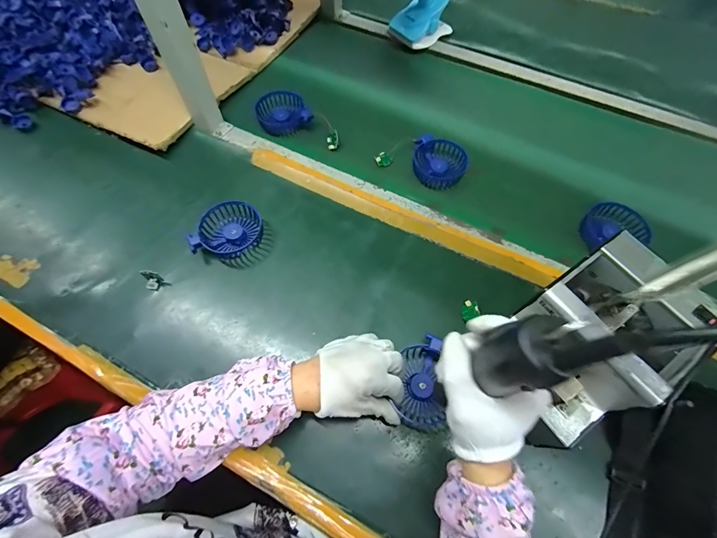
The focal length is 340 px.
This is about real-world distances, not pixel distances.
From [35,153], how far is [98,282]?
11.63 inches

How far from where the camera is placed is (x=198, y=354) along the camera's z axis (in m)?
0.436

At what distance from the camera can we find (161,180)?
555 millimetres

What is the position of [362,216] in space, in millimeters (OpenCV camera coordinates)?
(7, -81, 533)

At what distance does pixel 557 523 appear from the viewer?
359mm

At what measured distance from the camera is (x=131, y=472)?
322mm

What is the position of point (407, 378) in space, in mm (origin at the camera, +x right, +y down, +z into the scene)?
(60, 134, 416)

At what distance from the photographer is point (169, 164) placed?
570mm

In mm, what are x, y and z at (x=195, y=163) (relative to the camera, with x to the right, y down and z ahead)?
(-273, -178, 572)

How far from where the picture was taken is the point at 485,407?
0.794 feet

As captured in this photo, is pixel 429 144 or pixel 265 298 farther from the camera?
pixel 429 144

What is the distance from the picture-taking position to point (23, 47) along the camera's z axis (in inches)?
23.54

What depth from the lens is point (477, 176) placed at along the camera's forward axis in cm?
58.5

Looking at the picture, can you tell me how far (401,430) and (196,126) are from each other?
593 mm

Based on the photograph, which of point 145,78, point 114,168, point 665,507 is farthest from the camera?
point 145,78

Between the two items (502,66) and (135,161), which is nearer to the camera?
(135,161)

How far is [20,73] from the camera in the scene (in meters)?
0.587

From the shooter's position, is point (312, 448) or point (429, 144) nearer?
point (312, 448)

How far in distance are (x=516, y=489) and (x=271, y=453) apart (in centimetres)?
25.5

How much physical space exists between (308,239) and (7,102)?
23.73 inches

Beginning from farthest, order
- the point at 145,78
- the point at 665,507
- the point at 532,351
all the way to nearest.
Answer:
1. the point at 145,78
2. the point at 665,507
3. the point at 532,351

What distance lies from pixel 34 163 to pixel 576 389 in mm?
833

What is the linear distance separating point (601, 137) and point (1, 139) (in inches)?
42.85
